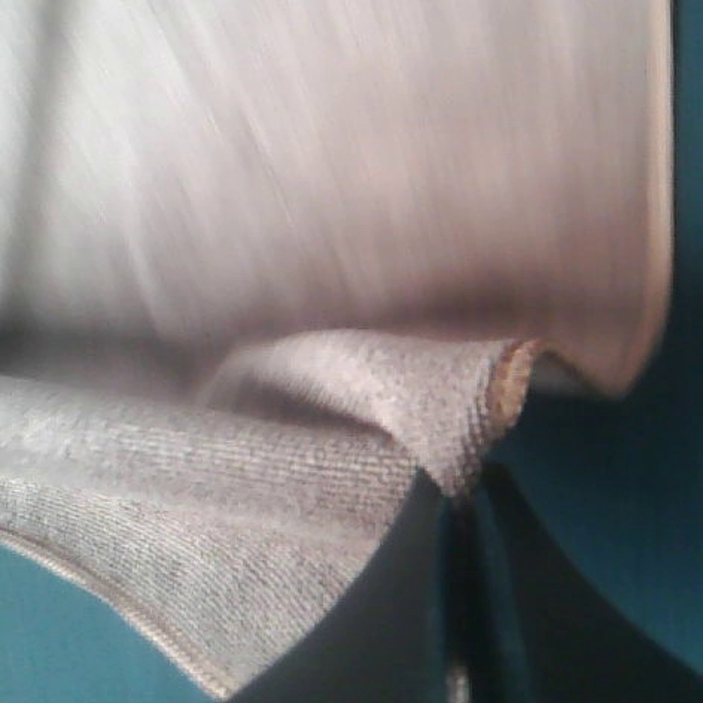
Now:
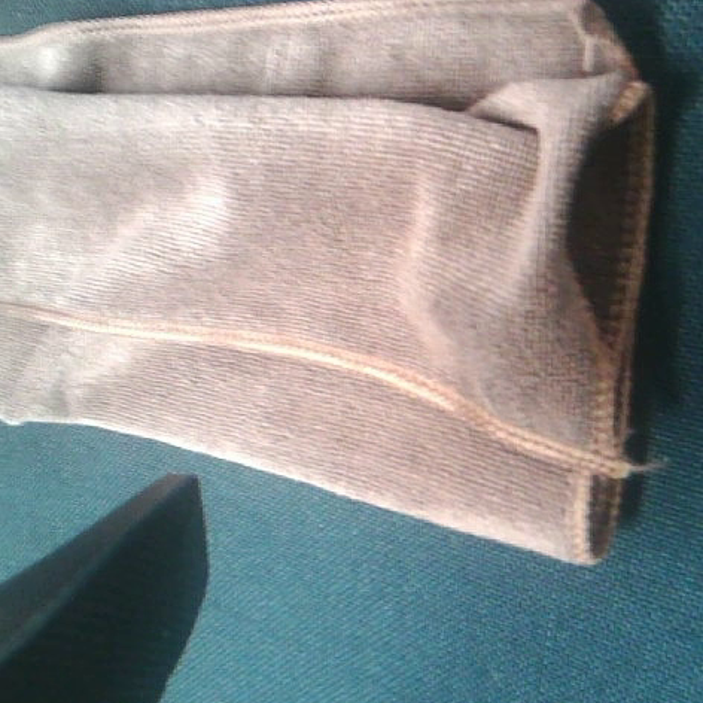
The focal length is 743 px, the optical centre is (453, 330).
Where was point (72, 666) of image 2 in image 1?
on the gripper
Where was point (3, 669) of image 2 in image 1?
on the gripper
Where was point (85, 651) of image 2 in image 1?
on the gripper
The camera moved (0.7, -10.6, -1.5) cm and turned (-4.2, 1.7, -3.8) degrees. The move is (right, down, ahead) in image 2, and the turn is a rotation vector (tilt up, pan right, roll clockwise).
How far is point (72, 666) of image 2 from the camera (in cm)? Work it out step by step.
Match in image 1: it moves with the camera, so can't triangulate
Estimated depth ~ 8.1 cm
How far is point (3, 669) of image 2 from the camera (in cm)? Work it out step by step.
Match in image 1: it moves with the camera, so can't triangulate
Estimated depth ~ 6.9 cm
